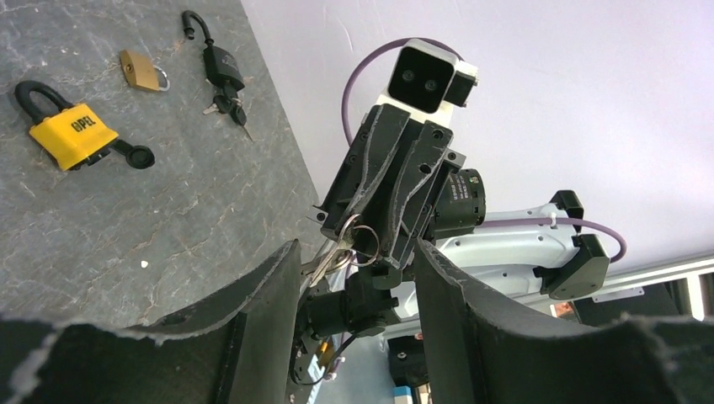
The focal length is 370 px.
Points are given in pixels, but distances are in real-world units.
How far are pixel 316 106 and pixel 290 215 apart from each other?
267 mm

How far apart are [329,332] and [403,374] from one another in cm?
42.0

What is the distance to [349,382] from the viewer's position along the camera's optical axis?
2.121ft

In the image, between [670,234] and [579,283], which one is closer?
[579,283]

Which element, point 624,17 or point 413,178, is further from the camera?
point 624,17

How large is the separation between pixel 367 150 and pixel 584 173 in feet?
2.21

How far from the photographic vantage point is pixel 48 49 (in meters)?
0.29

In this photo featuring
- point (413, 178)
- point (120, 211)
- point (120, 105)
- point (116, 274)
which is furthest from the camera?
point (120, 105)

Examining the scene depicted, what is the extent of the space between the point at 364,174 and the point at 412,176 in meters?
0.03

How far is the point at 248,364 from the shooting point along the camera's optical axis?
0.07m

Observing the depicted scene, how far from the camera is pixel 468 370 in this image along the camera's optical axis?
7.1 cm

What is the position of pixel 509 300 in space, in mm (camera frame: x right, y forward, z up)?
(35, 88, -23)

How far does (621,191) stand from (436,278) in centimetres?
80.8

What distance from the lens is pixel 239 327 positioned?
0.230ft

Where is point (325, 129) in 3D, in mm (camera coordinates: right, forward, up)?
(-80, 776, 158)

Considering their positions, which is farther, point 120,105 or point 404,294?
point 404,294

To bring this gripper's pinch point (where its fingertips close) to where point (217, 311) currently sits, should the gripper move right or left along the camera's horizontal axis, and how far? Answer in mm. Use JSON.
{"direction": "left", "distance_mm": 29}

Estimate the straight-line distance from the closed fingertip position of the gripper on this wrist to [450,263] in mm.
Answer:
45

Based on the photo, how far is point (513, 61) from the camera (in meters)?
0.69

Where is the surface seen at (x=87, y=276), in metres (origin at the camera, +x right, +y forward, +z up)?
(-0.207, 0.272, -0.055)

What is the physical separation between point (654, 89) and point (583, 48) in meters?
0.15

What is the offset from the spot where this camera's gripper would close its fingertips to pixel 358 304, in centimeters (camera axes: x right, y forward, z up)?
(-0.5, 35.0, -12.0)

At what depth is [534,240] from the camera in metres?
0.40

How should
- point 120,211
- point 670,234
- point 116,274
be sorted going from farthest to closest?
1. point 670,234
2. point 120,211
3. point 116,274

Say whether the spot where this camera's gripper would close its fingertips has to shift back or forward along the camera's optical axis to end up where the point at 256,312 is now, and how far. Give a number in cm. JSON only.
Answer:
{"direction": "back", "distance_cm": 6.8}

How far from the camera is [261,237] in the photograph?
517mm

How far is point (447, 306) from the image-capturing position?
89 mm
